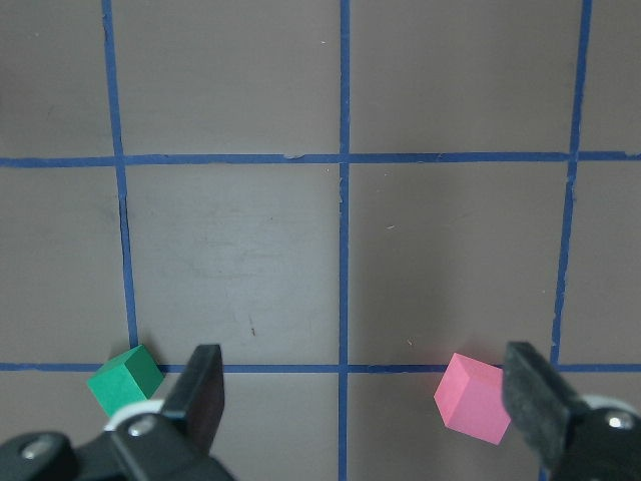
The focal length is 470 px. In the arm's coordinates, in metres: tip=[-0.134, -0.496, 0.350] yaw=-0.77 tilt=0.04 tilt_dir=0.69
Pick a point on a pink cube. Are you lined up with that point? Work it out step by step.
Pink cube: at (474, 399)
Going straight down, the gripper lands at: (345, 221)
Gap right in the picture ≈ 0.126 m
Gap up in the picture ≈ -0.172 m
Picture right, in the arm's axes = (cos(yaw), sin(yaw)) = (cos(-0.77), sin(-0.77)) = (0.718, -0.696)
Picture up, in the arm's axes = (-sin(yaw), cos(yaw)) = (0.696, 0.718)
Move = gap right * picture right + gap up * picture up = 0.126 * (0.718, -0.696) + (-0.172) * (0.696, 0.718) = (-0.029, -0.211) m
Target = tip + move = (-0.134, -0.496) + (-0.029, -0.211) = (-0.163, -0.707) m
Distance to move = sqrt((-0.029)^2 + (-0.211)^2) = 0.213 m
Lined up (within 0.02 m)? 0.213 >= 0.02, so no
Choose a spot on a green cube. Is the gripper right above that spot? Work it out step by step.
Green cube: at (125, 378)
Going straight down, the gripper lands at: (345, 221)
Gap right in the picture ≈ -0.227 m
Gap up in the picture ≈ -0.152 m
Picture right, in the arm's axes = (cos(yaw), sin(yaw)) = (cos(-0.77), sin(-0.77)) = (0.718, -0.696)
Picture up, in the arm's axes = (-sin(yaw), cos(yaw)) = (0.696, 0.718)
Move = gap right * picture right + gap up * picture up = -0.227 * (0.718, -0.696) + (-0.152) * (0.696, 0.718) = (-0.269, 0.049) m
Target = tip + move = (-0.134, -0.496) + (-0.269, 0.049) = (-0.403, -0.447) m
Distance to move = sqrt((-0.269)^2 + 0.049^2) = 0.273 m
Lined up (within 0.02 m)? 0.273 >= 0.02, so no
